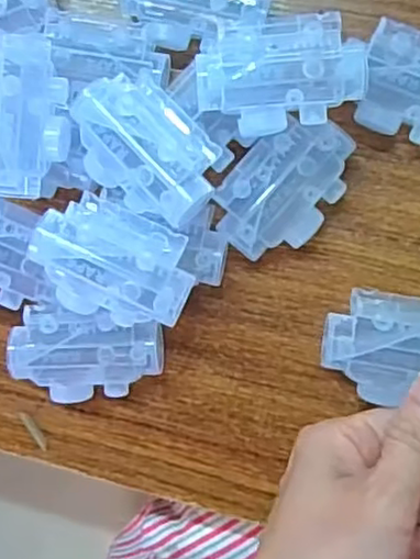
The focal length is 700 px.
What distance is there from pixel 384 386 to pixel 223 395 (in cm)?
7.4

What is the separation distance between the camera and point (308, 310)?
13.35 inches

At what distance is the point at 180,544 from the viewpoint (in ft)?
1.502

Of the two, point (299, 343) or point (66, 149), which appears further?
point (299, 343)

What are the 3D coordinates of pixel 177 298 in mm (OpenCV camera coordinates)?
(-14, 7, 296)

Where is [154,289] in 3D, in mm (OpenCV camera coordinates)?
(-23, 4, 289)

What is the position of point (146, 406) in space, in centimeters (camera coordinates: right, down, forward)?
(-3.1, 6.0, 34.6)

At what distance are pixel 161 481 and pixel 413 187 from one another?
183 mm

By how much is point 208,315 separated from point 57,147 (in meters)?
0.110

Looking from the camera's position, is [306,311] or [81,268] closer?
[81,268]

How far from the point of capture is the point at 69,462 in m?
0.349

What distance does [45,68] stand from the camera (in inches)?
11.30

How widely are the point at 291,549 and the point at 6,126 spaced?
0.198m

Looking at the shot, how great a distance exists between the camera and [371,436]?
12.16 inches

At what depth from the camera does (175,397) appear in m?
0.346

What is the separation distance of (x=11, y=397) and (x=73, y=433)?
0.035 m

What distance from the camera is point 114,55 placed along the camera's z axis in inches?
12.19

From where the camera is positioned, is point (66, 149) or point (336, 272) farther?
point (336, 272)

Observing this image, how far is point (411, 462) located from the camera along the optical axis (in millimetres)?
289

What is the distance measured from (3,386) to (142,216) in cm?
11.8

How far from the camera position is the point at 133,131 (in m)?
0.284
